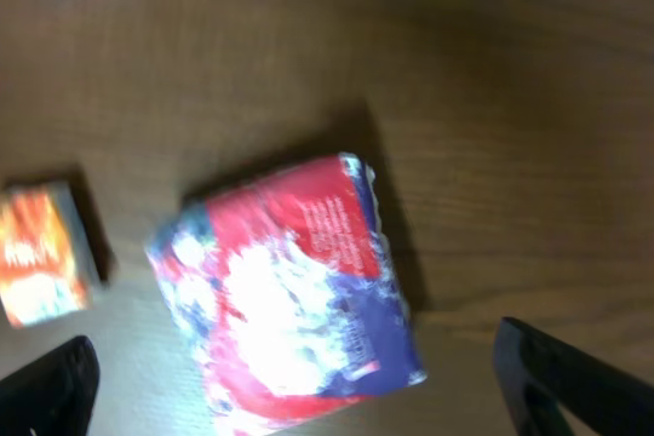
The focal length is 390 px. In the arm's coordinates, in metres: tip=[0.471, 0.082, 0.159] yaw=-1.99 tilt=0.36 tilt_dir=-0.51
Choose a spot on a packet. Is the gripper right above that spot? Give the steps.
Packet: at (269, 256)
Going straight down, the gripper lands at: (277, 270)
Error right in the picture ≈ -0.005 m
Error up in the picture ≈ 0.008 m
Picture right, in the arm's axes = (cos(yaw), sin(yaw)) = (cos(-1.99), sin(-1.99)) = (-0.407, -0.913)
Picture up, in the arm's axes = (-sin(yaw), cos(yaw)) = (0.913, -0.407)
Move = error right · picture right + error up · picture up = -0.005 · (-0.407, -0.913) + 0.008 · (0.913, -0.407) = (0.009, 0.001) m
Goal = tip + move = (0.471, 0.082) + (0.009, 0.001) = (0.480, 0.083) m
Length of the move = √(0.009² + 0.001²) = 0.009 m
Lined up (within 0.02 m)? 0.009 < 0.02, so yes
